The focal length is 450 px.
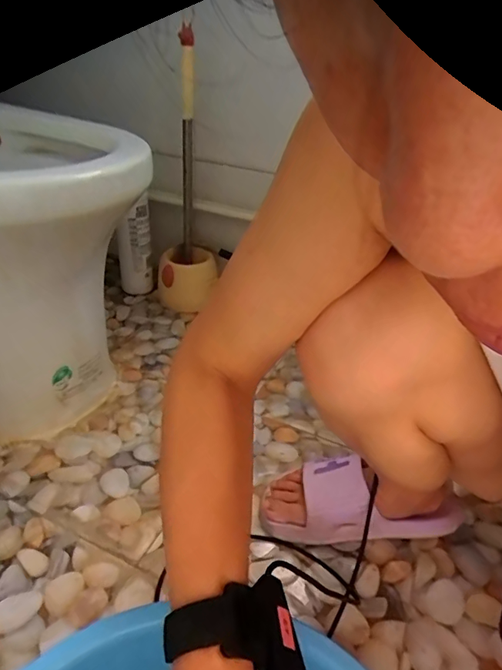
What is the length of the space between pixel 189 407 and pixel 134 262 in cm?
80.6

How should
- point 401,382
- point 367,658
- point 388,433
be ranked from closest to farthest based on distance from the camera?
1. point 401,382
2. point 388,433
3. point 367,658

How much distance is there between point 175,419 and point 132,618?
0.169 m

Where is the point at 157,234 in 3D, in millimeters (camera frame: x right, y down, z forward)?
(-212, -228, 1019)

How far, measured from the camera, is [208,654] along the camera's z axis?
0.768ft

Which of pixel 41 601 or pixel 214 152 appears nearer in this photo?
pixel 41 601

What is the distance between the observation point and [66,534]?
0.556 meters

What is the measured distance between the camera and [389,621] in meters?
0.495

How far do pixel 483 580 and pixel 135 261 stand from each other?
0.884m

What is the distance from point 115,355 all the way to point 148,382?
10.1 centimetres

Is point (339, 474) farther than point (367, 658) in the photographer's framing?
Yes

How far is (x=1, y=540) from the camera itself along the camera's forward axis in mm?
549

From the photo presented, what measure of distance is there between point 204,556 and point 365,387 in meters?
0.135

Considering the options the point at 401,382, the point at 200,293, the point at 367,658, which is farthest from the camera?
the point at 200,293

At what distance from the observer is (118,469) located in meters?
0.650

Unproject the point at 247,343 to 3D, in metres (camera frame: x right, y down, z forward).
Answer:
(-0.002, 0.005, 0.293)

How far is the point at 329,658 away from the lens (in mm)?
345

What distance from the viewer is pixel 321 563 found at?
54.9 cm

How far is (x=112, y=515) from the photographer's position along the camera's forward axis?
577mm

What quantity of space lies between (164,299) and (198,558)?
82.3 cm

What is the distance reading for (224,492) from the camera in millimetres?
293

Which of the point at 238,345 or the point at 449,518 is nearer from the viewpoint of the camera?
the point at 238,345

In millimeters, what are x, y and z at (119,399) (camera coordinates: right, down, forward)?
(-225, 110, 772)
